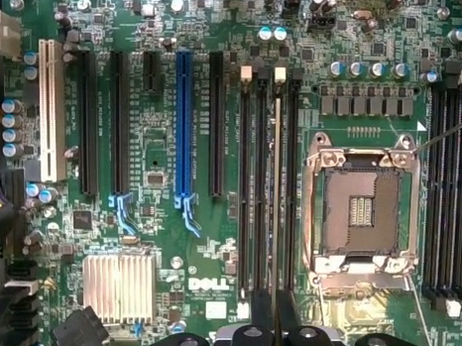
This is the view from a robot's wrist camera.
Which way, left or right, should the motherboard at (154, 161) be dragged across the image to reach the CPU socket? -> right
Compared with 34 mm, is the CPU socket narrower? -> nope
